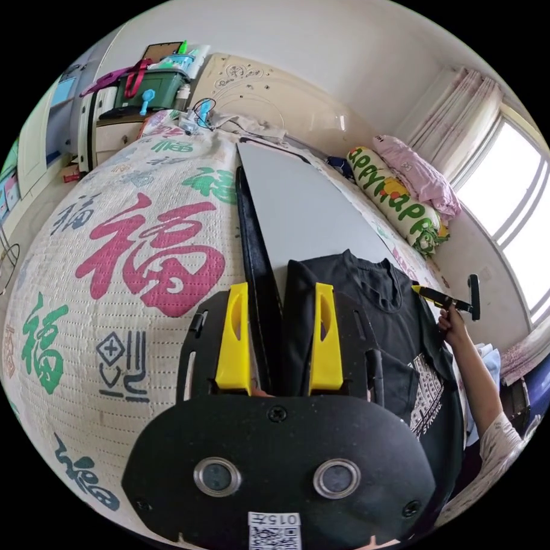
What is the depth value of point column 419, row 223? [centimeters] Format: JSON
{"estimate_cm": 102.5}
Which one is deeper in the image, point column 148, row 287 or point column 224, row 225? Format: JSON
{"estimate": "point column 224, row 225"}
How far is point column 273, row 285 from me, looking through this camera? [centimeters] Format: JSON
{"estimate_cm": 28.7}
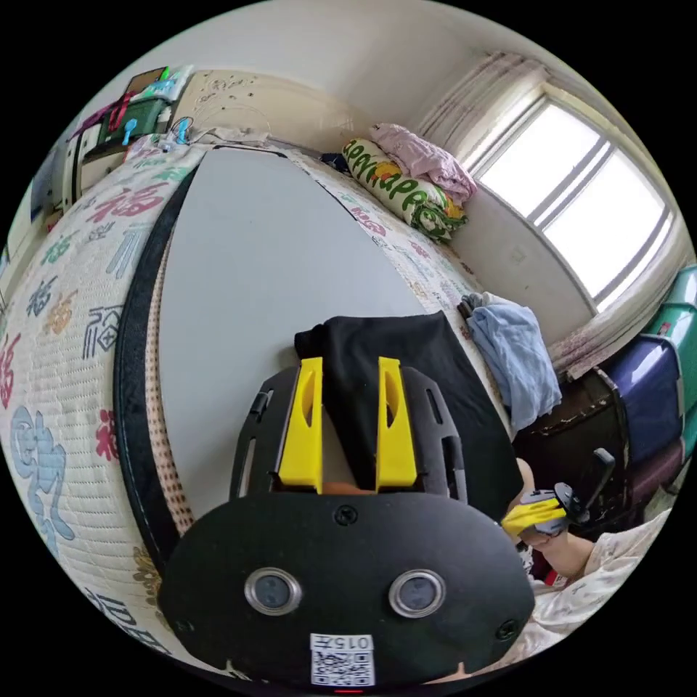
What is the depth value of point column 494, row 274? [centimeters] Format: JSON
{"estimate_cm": 150.6}
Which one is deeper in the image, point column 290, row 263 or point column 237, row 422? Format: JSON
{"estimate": "point column 290, row 263"}
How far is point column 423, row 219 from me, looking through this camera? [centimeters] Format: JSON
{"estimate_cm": 137.7}
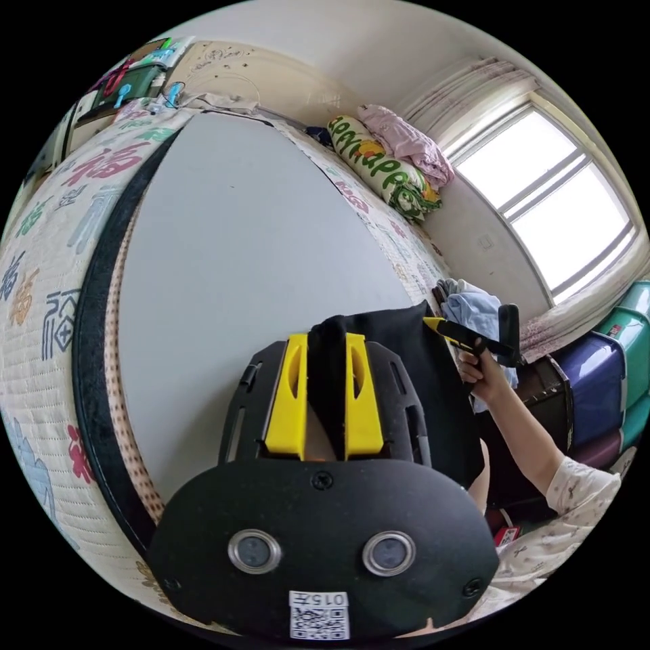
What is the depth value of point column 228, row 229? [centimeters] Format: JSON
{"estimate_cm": 26.0}
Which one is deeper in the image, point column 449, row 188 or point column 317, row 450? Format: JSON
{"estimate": "point column 449, row 188"}
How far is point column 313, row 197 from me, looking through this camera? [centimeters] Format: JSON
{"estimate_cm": 48.0}
